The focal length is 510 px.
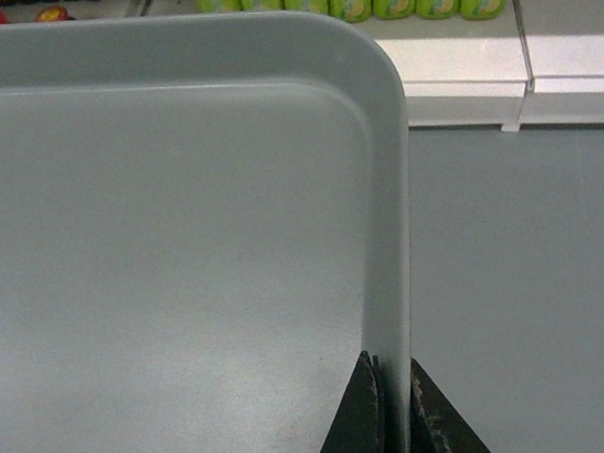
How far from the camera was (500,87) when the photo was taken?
106.5 cm

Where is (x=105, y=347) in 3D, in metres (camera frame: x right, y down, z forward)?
(-0.042, 0.026, 0.112)

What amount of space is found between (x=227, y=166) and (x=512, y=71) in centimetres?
108.4

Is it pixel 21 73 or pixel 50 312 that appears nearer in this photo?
pixel 50 312

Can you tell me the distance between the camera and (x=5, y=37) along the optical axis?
15.6cm

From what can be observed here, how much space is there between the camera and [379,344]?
0.317 feet

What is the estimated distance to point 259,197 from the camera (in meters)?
0.127

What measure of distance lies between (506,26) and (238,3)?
0.606 metres

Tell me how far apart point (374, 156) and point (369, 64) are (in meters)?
0.023

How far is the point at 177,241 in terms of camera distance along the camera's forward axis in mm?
124

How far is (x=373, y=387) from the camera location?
0.272 feet

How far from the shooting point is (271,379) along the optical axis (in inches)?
4.06

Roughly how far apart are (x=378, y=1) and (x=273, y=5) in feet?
0.769

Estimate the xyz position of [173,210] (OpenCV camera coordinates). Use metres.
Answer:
(-0.032, -0.004, 0.129)

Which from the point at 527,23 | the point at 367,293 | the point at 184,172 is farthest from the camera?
the point at 527,23

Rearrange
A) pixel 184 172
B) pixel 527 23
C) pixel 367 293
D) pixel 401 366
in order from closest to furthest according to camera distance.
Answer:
pixel 401 366 → pixel 367 293 → pixel 184 172 → pixel 527 23

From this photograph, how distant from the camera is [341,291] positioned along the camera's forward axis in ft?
0.365

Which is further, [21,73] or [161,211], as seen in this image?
[21,73]

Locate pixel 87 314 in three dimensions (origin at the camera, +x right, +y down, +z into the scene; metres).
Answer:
(-0.048, 0.020, 0.117)

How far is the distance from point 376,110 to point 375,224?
0.029 m

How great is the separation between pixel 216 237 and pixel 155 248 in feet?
0.049

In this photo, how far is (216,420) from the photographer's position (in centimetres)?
10.1

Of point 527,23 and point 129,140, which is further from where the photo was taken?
point 527,23
